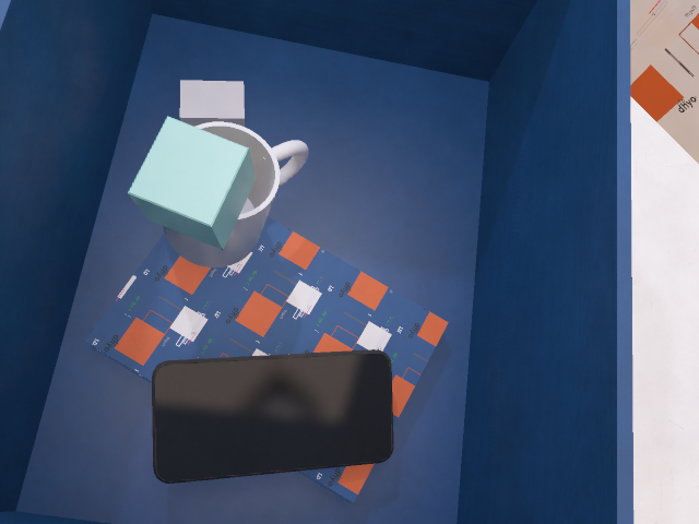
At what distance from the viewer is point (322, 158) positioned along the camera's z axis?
550 millimetres

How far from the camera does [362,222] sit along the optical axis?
0.54 m

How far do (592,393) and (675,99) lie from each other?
0.75 metres

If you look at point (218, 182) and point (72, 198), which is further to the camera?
point (72, 198)

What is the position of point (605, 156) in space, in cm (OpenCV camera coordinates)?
(12.6, -5.2, 34.4)

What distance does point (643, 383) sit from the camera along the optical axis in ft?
1.75

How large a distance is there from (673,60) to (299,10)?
22.81 inches

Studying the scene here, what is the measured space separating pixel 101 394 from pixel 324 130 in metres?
0.26

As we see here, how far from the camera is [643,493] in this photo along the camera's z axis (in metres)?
0.51

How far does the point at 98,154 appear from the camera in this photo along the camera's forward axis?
487mm

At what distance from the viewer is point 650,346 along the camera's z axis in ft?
1.79

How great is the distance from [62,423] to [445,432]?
0.26 m

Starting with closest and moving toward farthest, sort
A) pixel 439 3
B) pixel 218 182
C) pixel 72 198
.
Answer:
pixel 218 182
pixel 72 198
pixel 439 3

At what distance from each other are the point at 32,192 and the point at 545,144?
0.982ft

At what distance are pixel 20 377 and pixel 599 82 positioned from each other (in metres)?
0.36

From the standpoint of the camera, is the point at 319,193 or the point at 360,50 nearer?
the point at 319,193

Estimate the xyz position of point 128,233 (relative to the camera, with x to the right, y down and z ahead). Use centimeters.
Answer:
(-16.1, -2.1, 50.8)

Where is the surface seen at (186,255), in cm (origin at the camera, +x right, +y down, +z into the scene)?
(-11.1, -0.4, 47.4)

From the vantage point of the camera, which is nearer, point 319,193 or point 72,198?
point 72,198

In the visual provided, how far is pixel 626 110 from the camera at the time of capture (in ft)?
1.12

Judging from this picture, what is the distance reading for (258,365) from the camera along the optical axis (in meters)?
0.44

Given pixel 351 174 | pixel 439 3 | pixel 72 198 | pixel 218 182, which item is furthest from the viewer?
pixel 351 174

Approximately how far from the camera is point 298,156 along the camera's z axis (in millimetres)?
476
